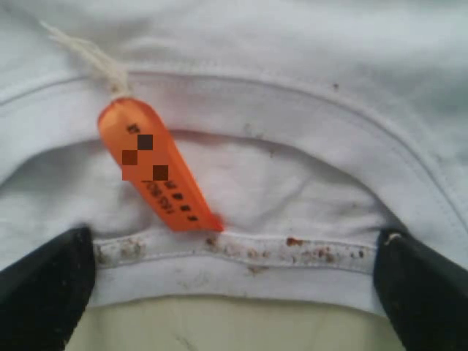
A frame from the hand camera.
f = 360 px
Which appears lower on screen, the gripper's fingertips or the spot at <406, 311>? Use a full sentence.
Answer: The spot at <406, 311> is lower in the image.
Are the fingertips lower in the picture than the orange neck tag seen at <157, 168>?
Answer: Yes.
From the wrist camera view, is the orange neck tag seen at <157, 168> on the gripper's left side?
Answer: yes
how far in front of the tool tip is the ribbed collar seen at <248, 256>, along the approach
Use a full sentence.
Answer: The axial distance from the jaws to the ribbed collar seen at <248, 256> is 0.6 cm.
